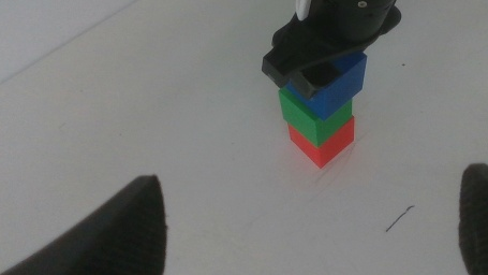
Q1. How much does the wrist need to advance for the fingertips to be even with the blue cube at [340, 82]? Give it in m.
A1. 0.278 m

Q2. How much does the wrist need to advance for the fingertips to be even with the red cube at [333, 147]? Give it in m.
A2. 0.350 m

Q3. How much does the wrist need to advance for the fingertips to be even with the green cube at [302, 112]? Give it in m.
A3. 0.304 m

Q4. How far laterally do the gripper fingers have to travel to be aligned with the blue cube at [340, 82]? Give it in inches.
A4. right by 1.2 in

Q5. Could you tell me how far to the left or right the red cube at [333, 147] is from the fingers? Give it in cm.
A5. right by 3.1 cm

